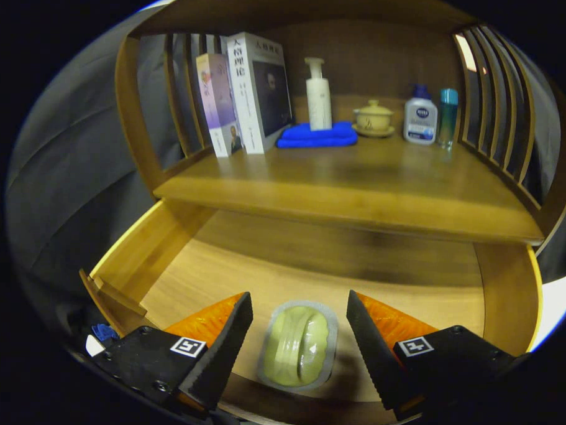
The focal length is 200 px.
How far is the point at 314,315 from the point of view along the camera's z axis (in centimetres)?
17.1

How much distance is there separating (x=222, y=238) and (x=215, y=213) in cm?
8.7

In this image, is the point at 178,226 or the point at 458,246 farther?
the point at 178,226

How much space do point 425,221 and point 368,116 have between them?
0.889 feet

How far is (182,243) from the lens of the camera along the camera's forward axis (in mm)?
332

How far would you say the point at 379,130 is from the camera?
12.47 inches

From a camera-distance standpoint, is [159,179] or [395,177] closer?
[395,177]

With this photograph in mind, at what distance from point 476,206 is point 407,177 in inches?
3.56

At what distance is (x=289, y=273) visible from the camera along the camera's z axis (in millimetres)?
251

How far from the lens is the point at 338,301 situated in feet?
0.67

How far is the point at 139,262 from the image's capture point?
0.25m

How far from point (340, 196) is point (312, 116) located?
0.807 ft

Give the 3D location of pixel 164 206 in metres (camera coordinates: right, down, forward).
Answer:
(-0.194, -0.012, 0.293)

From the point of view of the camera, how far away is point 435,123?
25.6cm

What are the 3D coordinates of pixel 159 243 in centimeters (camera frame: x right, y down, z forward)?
(-20.5, 5.6, 28.8)

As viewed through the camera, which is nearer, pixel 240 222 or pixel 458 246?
pixel 458 246

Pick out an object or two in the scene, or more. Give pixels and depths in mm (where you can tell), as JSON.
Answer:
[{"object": "folded blue cloth", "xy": [315, 136], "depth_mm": 317}, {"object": "clear rounded tray", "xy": [297, 345]}, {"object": "teal bottle", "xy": [447, 116], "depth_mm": 235}, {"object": "wooden drawer", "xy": [150, 257], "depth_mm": 272}, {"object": "small lidded pot", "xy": [373, 118], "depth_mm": 304}, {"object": "white pump bottle", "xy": [318, 96], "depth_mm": 311}]

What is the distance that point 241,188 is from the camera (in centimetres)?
23.6
